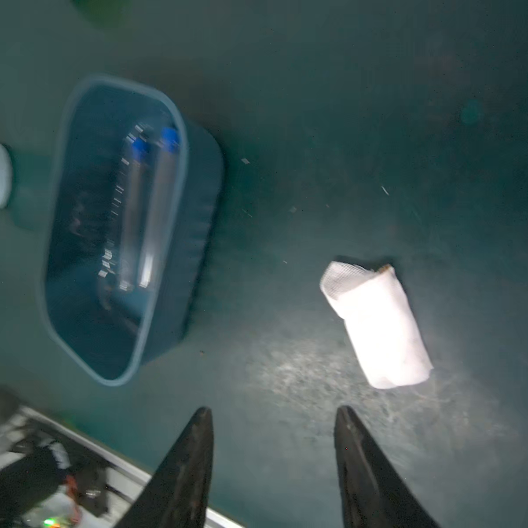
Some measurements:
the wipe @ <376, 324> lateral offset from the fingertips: Right 2.9 in
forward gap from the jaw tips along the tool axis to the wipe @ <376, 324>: 4.4 in
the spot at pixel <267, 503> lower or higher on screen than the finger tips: Lower
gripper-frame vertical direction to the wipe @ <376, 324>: Down
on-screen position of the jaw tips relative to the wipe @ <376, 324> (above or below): Below
